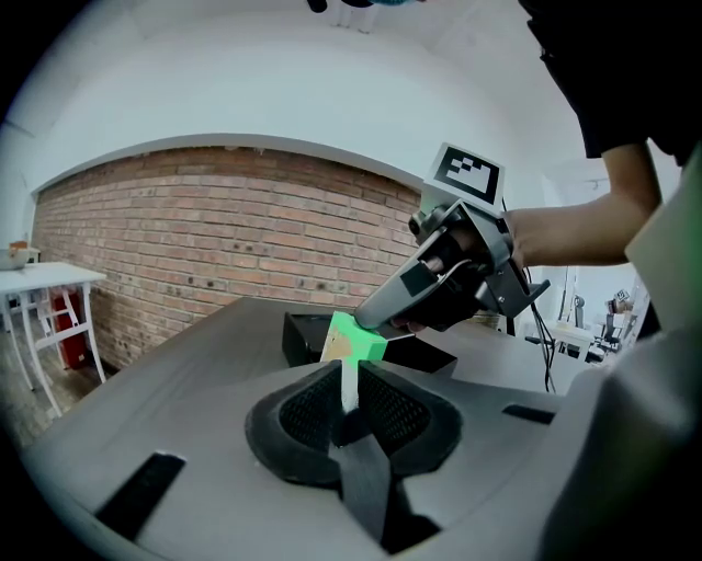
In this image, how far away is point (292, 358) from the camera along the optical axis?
0.253m

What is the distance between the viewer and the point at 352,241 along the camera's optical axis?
76.9 centimetres

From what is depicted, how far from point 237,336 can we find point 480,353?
26.35 inches

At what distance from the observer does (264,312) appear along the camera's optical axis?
0.508 metres

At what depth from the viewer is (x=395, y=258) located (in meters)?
0.838

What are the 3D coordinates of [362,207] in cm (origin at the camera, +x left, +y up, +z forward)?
(-4.5, 35.2, 76.7)

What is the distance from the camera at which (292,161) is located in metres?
0.654

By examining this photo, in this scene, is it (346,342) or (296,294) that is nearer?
(346,342)

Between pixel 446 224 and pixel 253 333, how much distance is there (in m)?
0.423

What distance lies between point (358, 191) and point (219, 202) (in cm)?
64.9

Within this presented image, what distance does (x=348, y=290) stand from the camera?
78.1cm

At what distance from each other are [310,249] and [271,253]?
17.4 cm

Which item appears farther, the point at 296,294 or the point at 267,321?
the point at 296,294

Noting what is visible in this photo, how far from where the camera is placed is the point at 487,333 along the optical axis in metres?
0.634

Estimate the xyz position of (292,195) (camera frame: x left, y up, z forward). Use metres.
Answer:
(0.273, 0.379, 0.674)

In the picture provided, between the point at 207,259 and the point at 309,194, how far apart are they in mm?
545

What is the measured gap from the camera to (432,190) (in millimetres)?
116

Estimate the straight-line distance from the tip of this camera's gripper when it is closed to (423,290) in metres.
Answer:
0.065

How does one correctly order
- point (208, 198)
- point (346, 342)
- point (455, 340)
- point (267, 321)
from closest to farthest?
1. point (346, 342)
2. point (267, 321)
3. point (455, 340)
4. point (208, 198)

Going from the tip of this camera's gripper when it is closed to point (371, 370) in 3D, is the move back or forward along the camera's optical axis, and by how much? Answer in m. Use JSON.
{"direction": "back", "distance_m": 0.019}

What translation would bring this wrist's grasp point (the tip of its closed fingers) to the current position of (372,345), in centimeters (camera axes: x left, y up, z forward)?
(-0.5, 1.0, -0.5)

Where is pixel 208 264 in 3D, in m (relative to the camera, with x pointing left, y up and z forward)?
(0.637, 0.067, 0.596)

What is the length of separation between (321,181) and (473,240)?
2.520 feet

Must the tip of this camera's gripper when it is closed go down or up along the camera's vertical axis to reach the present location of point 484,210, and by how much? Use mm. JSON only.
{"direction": "up", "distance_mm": 105}

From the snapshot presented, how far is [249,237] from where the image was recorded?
2.100 feet

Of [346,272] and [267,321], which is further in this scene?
[346,272]

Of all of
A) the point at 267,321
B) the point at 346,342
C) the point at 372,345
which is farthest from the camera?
the point at 267,321
